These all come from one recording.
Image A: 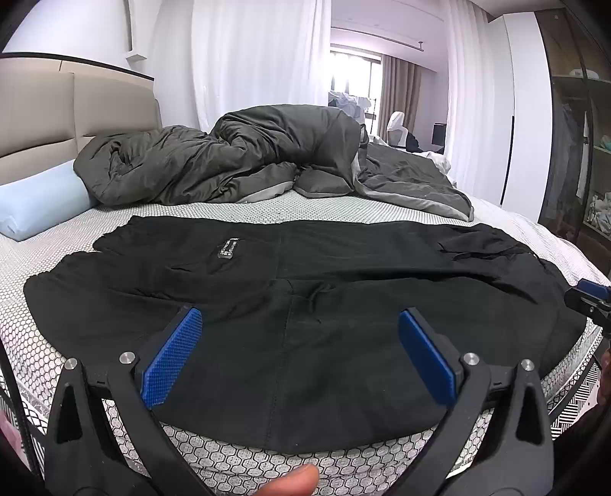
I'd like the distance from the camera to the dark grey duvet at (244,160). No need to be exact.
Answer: about 80 cm
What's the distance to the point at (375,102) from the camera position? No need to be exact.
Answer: about 386 cm
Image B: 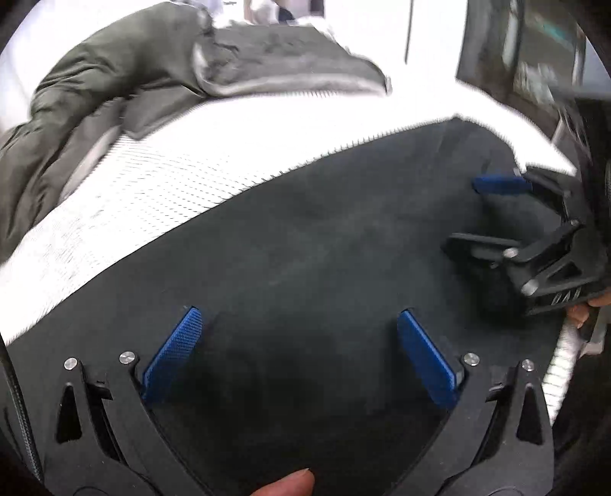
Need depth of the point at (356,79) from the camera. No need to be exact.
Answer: about 45 cm
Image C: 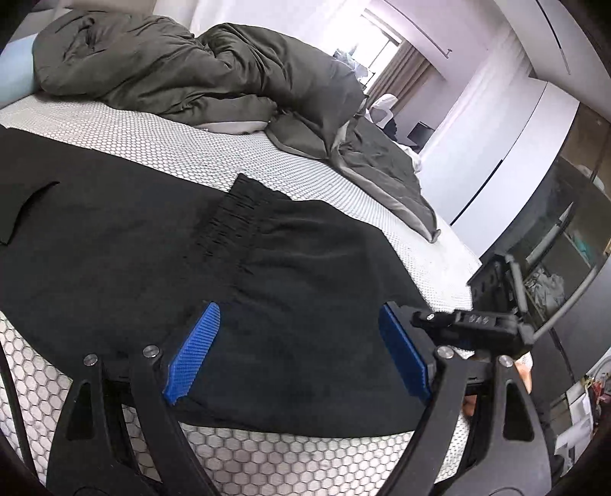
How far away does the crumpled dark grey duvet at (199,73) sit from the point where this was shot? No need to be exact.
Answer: about 47 cm
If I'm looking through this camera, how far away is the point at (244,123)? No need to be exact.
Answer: about 61 cm
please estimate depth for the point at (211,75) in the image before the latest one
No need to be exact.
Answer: about 44 cm
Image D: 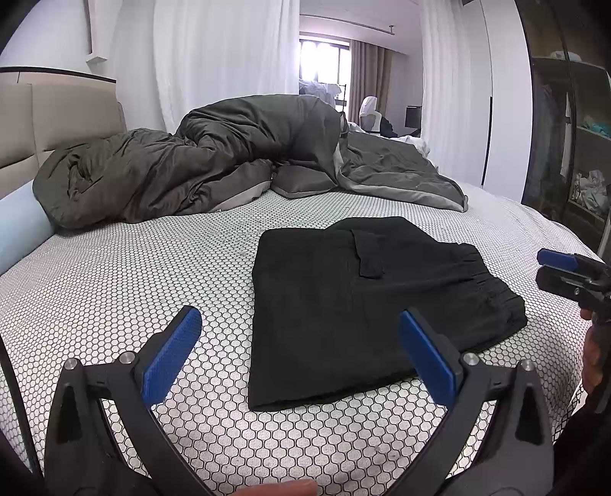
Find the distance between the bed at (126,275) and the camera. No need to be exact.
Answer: about 34 cm
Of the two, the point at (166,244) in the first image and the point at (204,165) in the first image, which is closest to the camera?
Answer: the point at (166,244) in the first image
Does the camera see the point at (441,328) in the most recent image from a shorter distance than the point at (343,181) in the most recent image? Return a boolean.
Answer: true
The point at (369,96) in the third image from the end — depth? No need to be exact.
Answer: about 45 cm
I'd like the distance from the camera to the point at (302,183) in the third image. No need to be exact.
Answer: about 56 cm
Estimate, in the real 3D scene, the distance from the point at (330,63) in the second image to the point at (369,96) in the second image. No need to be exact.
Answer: about 16 cm
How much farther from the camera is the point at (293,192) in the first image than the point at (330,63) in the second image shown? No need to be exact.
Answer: 37 cm
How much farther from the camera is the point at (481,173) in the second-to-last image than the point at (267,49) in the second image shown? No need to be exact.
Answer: 132 cm
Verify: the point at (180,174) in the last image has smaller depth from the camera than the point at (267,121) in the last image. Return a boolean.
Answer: true
